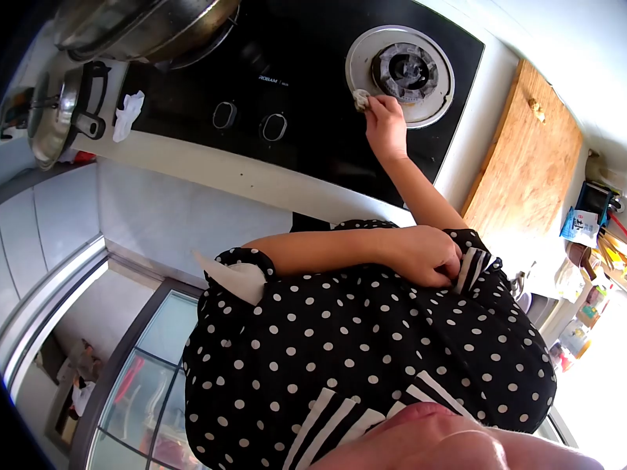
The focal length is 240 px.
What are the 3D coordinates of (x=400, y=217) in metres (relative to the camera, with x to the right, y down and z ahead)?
(0.177, -0.036, 0.470)

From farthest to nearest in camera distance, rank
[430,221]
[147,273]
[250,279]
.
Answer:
[147,273] → [430,221] → [250,279]

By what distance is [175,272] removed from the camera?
1.414 m

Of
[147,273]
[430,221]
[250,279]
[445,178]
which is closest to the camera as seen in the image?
[250,279]

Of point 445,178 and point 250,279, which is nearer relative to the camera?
point 250,279

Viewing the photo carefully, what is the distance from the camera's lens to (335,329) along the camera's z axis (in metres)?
0.208

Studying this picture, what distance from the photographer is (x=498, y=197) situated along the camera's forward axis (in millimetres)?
414

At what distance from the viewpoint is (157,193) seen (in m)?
1.268

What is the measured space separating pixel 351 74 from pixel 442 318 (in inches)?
16.13

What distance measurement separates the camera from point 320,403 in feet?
0.472

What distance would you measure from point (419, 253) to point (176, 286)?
1603 mm

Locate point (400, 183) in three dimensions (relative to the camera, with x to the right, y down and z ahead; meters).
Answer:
(0.134, -0.080, 0.351)

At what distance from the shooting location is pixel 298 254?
272mm

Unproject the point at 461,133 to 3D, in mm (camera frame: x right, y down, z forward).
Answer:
(296, -213, 391)

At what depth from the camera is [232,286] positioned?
0.245m

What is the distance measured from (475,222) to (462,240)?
0.696ft

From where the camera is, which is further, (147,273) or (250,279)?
(147,273)

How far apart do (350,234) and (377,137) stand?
7.53 inches

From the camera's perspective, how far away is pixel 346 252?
0.257 meters

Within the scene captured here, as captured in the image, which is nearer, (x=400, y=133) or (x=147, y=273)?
(x=400, y=133)

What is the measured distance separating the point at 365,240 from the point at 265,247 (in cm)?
12.0

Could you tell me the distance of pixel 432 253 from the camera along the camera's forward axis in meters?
0.235

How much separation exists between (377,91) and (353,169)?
428 millimetres
